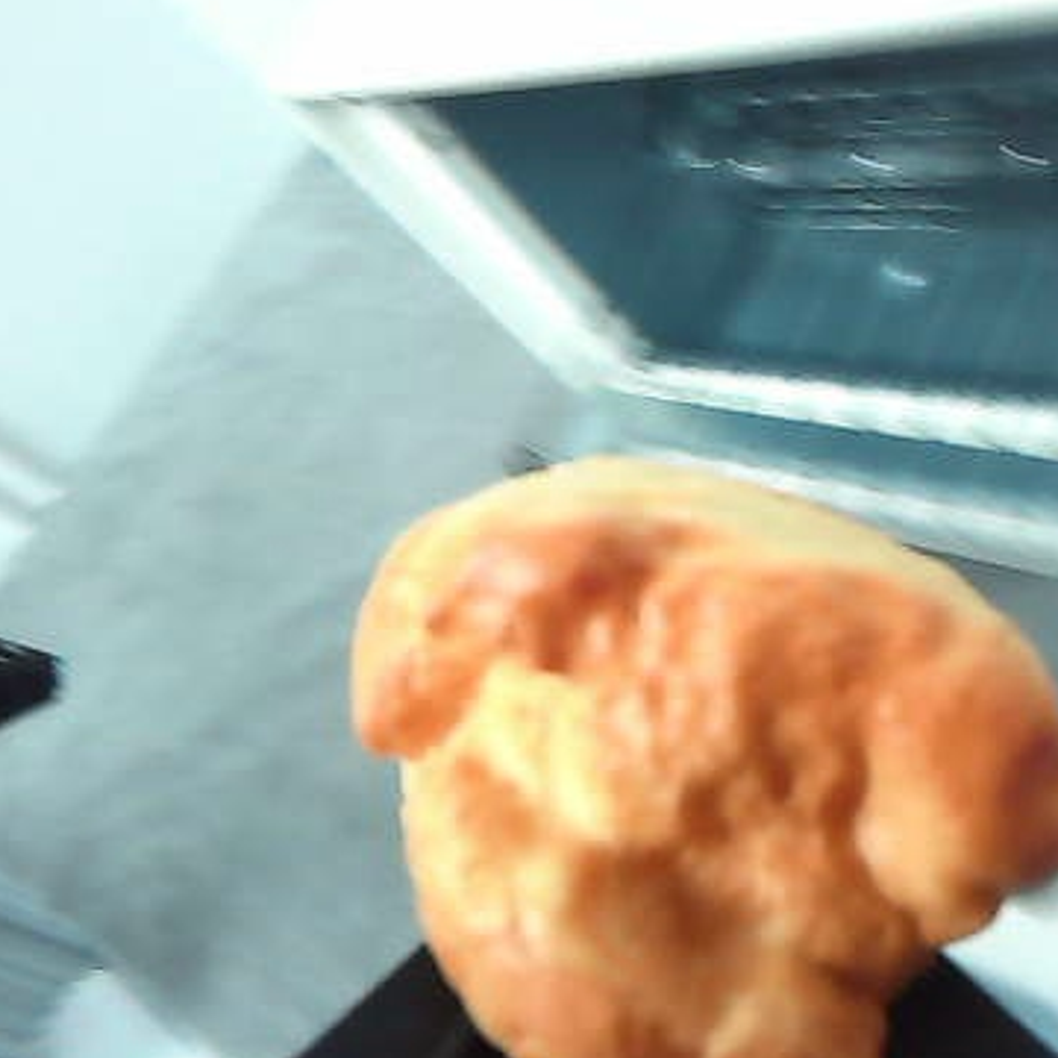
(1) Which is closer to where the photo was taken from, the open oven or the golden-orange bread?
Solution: the golden-orange bread
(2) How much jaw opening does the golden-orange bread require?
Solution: 4.4 cm
